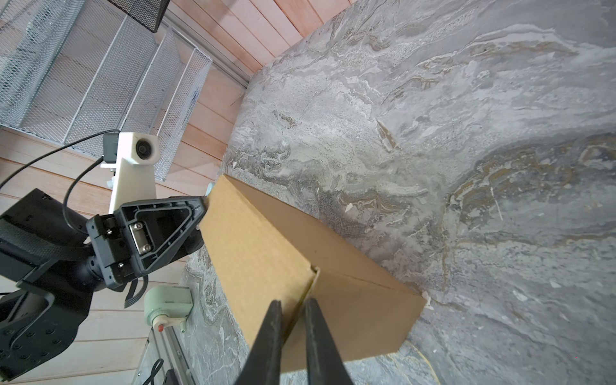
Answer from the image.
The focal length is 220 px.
Looking through the gripper camera, what's the vertical distance between the gripper's aim line and the box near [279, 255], in millimetres?
A correction of 10 millimetres up.
What's the approach-axis offset to the box from the fingertips, in millimetres?
Looks like 22 millimetres.
How far apart sideways are the gripper tips and the box, and in what direction, in millimetres?
9 millimetres to the left, approximately.
